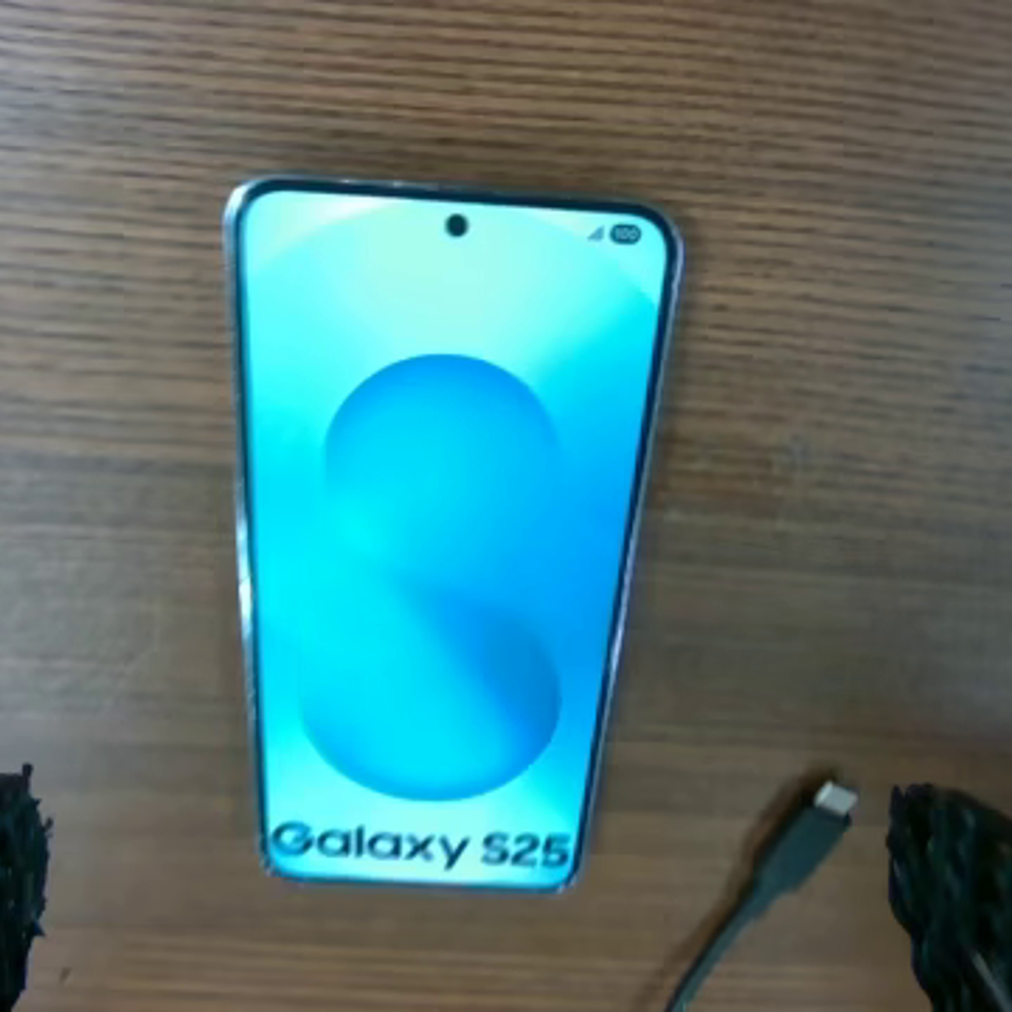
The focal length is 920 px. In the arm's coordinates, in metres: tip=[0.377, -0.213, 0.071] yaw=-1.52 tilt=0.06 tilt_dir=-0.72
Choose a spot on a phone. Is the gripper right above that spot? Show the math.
Phone: pixel (456, 310)
Spot straight below the gripper: (464, 532)
Error right in the picture ≈ -0.002 m
Error up in the picture ≈ 0.040 m
Picture right, in the arm's axes = (cos(yaw), sin(yaw)) = (cos(-1.52), sin(-1.52)) = (0.051, -0.999)
Picture up, in the arm's axes = (-sin(yaw), cos(yaw)) = (0.999, 0.051)
Move = error right * picture right + error up * picture up = -0.002 * (0.051, -0.999) + 0.040 * (0.999, 0.051) = (0.040, 0.004) m
Goal = tip + move = (0.377, -0.213) + (0.040, 0.004) = (0.417, -0.209) m
Length of the move = sqrt(0.040^2 + 0.004^2) = 0.040 m
Lined up (within 0.02 m)? 0.040 >= 0.02, so no
